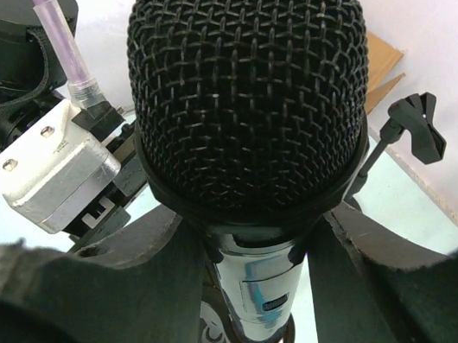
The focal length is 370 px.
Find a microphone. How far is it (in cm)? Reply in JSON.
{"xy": [247, 29], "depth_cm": 6.2}
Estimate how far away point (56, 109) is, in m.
0.170
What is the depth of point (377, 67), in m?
0.681
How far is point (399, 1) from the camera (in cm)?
63.9
